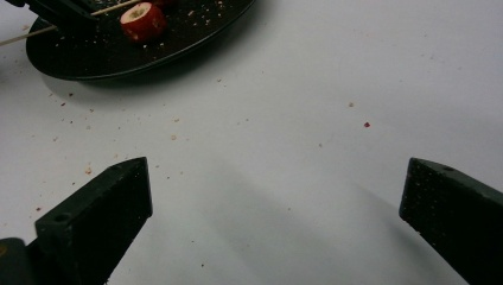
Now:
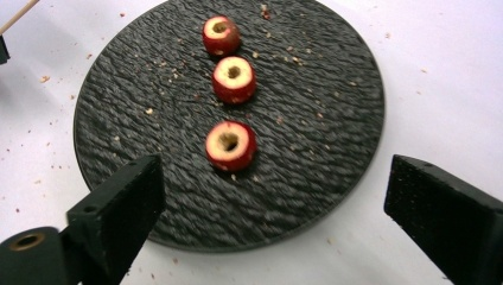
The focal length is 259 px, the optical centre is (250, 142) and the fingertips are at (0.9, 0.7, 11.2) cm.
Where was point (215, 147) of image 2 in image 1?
[126, 19]
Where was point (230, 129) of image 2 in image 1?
[140, 7]
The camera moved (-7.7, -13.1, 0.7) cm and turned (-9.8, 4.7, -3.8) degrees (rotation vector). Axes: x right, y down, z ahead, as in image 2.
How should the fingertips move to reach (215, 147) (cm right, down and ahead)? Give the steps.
In image 1: (126, 19)
Lens distortion: small
With the camera's turn undone = (126, 19) rotated by (9.8, -4.7, 3.8) degrees = (94, -59)
Shift in y = -59 - 147 = -206 px
Pixels from centre = -59 - 142 = -201 px
Depth = (focal length * move down - pixels from centre * move ahead) / shift = (259 * (-13.1) - (-201) * 0.7) / (-206) = (-3392.9 - (-140.7)) / (-206) = -3252.2 / (-206) = 15.8 cm
Right of the camera = (x - centre x) * depth / focal length = (215 - 250) * 15.8 / 259 = -2.1 cm
Down from the camera = (y - centre y) * depth / focal length = (147 - 142) * 15.8 / 259 = 0.3 cm
From the fingertips = (right, down, depth) - fingertips = (-2.1, 0.3, 15.8) - (0.9, 0.7, 11.2) = (-3.0, -0.4, 4.6) cm
Between the fingers? no
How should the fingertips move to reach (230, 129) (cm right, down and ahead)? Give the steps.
In image 1: (140, 7)
Lens distortion: small
With the camera's turn undone = (140, 7) rotated by (9.8, -4.7, 3.8) degrees = (111, -72)
Shift in y = -72 - 129 = -201 px
Pixels from centre = -72 - 142 = -214 px
Depth = (focal length * move down - pixels from centre * move ahead) / shift = (259 * (-13.1) - (-214) * 0.7) / (-201) = (-3392.9 - (-149.8)) / (-201) = -3243.1 / (-201) = 16.1 cm
Right of the camera = (x - centre x) * depth / focal length = (230 - 250) * 16.1 / 259 = -1.2 cm
Down from the camera = (y - centre y) * depth / focal length = (129 - 142) * 16.1 / 259 = -0.8 cm
From the fingertips = (right, down, depth) - fingertips = (-1.2, -0.8, 16.1) - (0.9, 0.7, 11.2) = (-2.1, -1.5, 4.9) cm
Between the fingers? no
